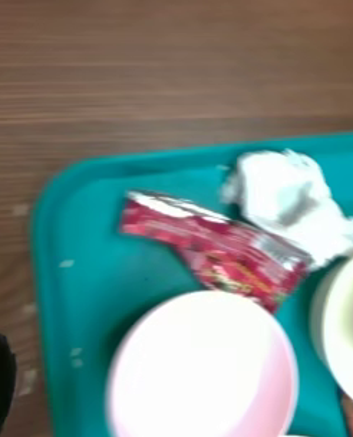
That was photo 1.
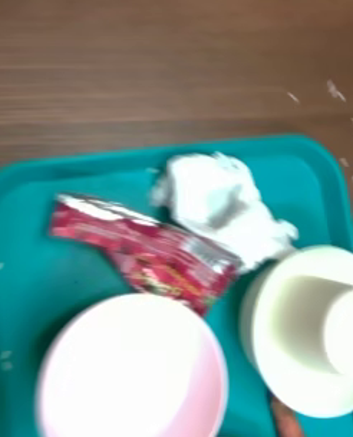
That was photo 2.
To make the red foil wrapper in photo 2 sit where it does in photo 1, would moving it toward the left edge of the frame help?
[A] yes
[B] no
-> B
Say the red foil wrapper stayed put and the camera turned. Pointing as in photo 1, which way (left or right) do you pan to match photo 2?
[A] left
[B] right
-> B
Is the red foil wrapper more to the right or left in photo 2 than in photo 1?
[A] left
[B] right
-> A
